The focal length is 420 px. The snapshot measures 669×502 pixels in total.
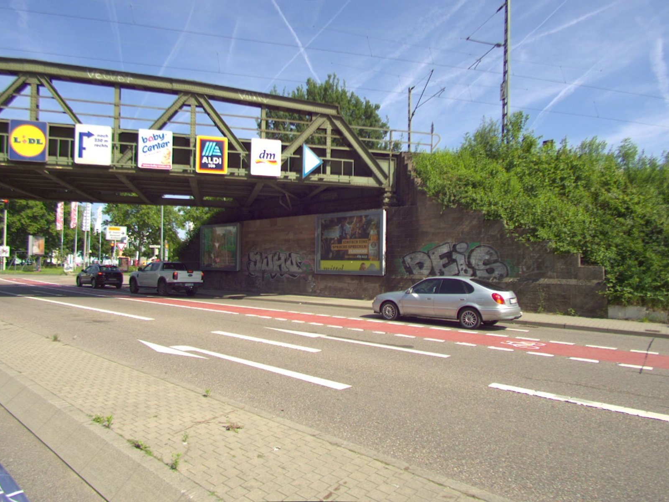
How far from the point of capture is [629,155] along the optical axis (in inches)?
799

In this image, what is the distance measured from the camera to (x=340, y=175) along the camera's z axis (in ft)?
65.2

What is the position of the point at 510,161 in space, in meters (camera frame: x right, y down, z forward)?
(7.60, -3.77, 18.49)

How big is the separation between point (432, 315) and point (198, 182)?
486 inches

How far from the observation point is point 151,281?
72.2 ft

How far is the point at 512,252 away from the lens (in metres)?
15.2

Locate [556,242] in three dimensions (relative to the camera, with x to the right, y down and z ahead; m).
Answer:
(7.58, -0.27, 14.74)

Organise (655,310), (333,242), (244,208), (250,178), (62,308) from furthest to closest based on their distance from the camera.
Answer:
(244,208) > (333,242) > (250,178) > (62,308) > (655,310)

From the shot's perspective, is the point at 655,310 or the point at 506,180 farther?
the point at 506,180

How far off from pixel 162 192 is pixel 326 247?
928cm

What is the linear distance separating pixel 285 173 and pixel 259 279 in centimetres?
681

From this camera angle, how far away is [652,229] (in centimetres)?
1524

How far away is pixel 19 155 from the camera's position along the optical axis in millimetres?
14718

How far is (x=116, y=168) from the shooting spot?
15.9m

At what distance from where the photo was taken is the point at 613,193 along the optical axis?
673 inches

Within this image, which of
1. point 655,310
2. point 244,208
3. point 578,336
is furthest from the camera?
point 244,208

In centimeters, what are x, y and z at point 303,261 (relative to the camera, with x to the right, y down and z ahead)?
(-160, 53, 2143)

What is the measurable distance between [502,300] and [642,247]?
6.52 metres

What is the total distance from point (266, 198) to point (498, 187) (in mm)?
12793

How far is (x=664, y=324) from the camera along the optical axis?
12.4 meters

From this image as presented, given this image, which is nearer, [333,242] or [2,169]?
[2,169]

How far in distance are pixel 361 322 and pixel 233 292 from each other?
1406 cm
